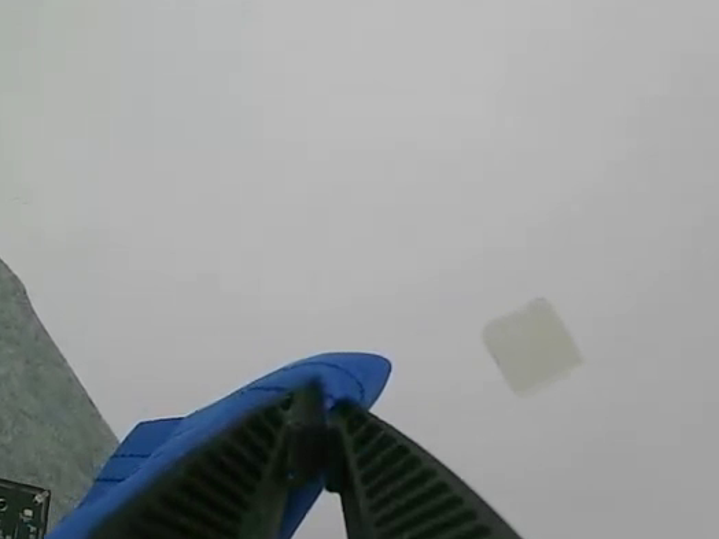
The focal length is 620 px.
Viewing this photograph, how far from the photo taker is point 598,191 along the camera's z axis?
46.2 centimetres

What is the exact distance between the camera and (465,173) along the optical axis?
488 mm

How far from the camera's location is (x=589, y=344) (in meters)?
0.454

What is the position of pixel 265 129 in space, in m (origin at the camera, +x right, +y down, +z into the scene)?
(-0.080, -0.120, 0.535)

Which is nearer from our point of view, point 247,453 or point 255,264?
point 247,453

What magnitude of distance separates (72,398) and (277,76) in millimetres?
338

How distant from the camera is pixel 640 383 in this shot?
0.444 metres

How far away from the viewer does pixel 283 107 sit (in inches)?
20.94

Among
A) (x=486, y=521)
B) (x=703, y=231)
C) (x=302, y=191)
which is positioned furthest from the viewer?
(x=302, y=191)

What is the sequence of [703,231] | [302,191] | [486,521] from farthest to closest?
1. [302,191]
2. [703,231]
3. [486,521]

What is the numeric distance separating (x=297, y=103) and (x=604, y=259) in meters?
0.278

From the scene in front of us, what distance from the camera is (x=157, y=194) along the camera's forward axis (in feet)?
1.842

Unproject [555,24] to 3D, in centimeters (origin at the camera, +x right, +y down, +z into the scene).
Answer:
(14.8, -18.6, 47.8)

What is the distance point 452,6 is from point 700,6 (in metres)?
0.180

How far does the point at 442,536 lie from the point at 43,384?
53.9 centimetres

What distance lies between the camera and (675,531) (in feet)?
1.422

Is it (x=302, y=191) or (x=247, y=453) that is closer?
(x=247, y=453)

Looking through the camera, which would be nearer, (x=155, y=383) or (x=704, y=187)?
(x=704, y=187)

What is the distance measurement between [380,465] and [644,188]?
416mm

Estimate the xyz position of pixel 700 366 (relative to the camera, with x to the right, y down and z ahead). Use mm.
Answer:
(242, 69, 437)

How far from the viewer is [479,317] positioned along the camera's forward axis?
475 mm

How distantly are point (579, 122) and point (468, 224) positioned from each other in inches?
4.35

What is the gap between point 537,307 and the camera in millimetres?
465
